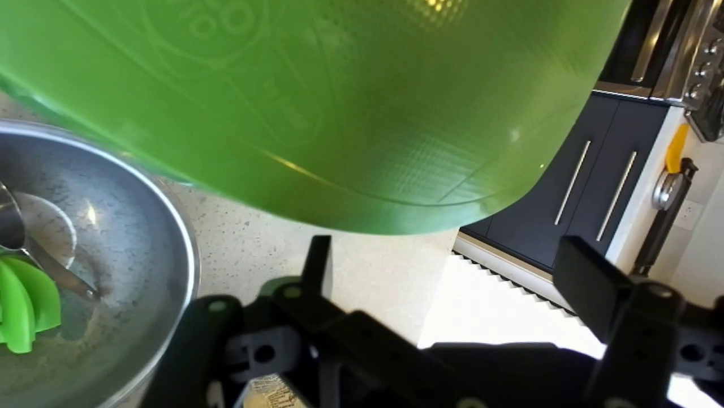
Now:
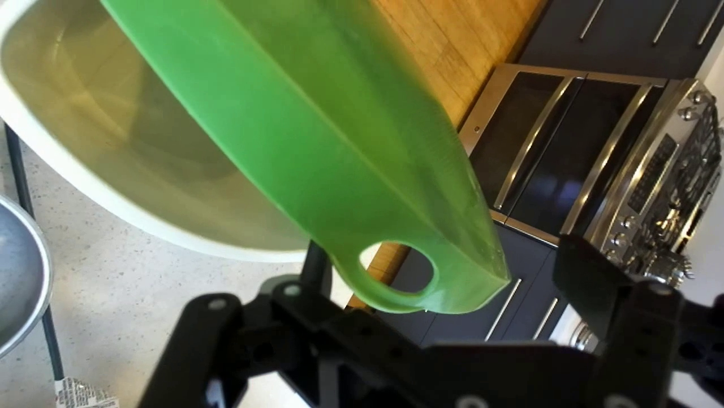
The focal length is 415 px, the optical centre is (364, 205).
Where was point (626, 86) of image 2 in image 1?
out of view
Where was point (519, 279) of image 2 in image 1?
[588, 140]
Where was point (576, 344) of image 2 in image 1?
[659, 194]
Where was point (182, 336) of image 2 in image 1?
on the gripper
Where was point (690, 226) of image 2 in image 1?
out of view
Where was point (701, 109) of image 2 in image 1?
out of view
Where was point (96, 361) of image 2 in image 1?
hidden
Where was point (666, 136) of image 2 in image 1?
out of view
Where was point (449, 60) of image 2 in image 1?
out of view
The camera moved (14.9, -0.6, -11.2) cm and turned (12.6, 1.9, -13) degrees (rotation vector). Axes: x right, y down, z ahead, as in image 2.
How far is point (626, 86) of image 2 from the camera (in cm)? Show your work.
Same point in image 1: out of view, so can't triangulate
Depth ≈ 166.1 cm
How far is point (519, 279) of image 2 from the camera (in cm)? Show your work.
Same point in image 1: (588, 140)
Lens distortion: small
With the camera's turn undone = (588, 140) rotated by (-12.6, -1.9, 13) degrees = (570, 281)
Parallax in x = 570 - 519 = 51 px
Pixels from centre = 570 - 364 = 206 px
Depth = (focal length * move right - pixels from centre * move ahead) / parallax = (415 * 14.9 - 206 * (-11.2)) / 51 = (6183.5 - (-2307.2)) / 51 = 8490.7 / 51 = 166.5 cm
